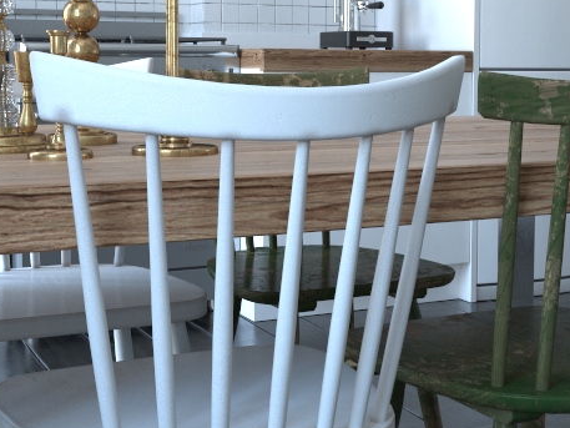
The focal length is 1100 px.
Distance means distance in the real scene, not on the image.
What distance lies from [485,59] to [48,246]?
2893 mm

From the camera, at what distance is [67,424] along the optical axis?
1.23 metres

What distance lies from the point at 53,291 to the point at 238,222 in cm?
88

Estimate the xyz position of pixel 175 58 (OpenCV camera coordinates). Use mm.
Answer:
(-144, -206, 1450)

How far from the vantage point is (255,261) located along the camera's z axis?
219 cm

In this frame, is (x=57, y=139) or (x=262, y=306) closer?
(x=57, y=139)

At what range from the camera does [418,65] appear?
3636 mm

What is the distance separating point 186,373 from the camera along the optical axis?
1.42 meters

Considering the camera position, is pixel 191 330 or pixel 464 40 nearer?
pixel 191 330

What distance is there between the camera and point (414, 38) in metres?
4.07

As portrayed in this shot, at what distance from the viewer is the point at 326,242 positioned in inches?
92.2

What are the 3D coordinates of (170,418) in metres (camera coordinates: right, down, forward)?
(-0.11, 0.19, 1.08)

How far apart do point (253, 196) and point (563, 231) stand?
0.37 metres

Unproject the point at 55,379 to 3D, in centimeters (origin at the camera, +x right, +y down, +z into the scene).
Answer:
(-28, 20, 140)

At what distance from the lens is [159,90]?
969mm

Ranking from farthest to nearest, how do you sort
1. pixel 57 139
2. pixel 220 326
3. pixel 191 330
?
pixel 191 330 → pixel 57 139 → pixel 220 326

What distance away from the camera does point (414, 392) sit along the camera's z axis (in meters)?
2.81

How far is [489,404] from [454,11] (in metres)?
2.68

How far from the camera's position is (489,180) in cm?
125

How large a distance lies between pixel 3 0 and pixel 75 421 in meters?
0.60

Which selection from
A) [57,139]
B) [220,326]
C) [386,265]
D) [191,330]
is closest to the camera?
[220,326]

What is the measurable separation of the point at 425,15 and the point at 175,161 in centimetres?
281
